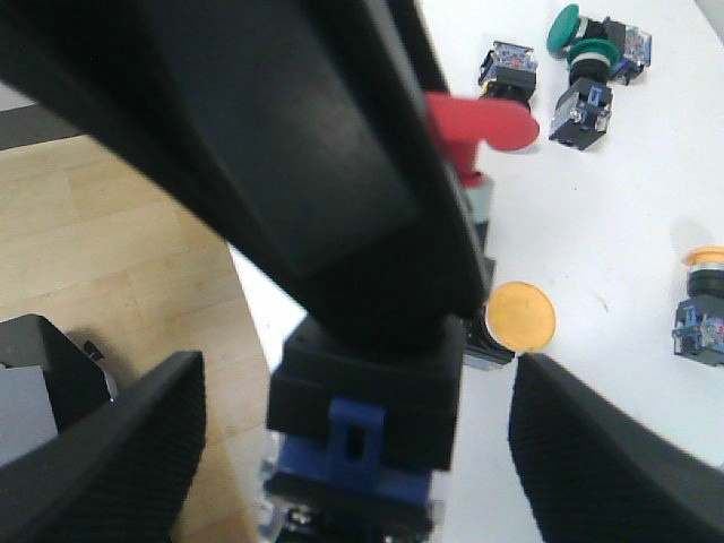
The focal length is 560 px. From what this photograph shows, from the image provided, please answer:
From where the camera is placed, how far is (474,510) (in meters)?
0.336

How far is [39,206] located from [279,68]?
113.4 cm

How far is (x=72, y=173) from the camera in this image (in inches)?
41.70

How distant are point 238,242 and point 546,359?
0.235 ft

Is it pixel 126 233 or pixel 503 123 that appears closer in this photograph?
pixel 503 123

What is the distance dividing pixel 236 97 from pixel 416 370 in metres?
0.044

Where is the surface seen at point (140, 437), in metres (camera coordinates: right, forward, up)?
(-0.033, 0.085, -0.027)

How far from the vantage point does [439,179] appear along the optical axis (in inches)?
2.58

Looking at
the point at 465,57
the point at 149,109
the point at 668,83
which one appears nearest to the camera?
the point at 149,109

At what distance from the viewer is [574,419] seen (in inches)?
3.52

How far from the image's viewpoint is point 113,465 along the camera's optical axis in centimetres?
7.6

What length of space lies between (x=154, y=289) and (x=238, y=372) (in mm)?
219

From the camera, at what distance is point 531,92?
1.348 ft

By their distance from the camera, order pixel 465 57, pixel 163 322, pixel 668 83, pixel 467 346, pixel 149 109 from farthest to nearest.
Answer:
pixel 163 322
pixel 668 83
pixel 465 57
pixel 467 346
pixel 149 109

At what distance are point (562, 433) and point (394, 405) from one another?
1.31 inches

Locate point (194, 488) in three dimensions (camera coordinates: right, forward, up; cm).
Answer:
(-27.6, 94.2, -38.5)

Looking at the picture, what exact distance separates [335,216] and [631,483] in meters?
0.051

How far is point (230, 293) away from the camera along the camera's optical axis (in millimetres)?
1057

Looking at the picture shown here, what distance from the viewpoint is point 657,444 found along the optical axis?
8.1 centimetres

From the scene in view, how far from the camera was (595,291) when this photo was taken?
39.7 centimetres

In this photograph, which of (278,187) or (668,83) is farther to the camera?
(668,83)

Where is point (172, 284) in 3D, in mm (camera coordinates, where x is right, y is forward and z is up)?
(-346, 1040, -49)

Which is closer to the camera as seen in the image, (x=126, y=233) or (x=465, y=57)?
(x=465, y=57)
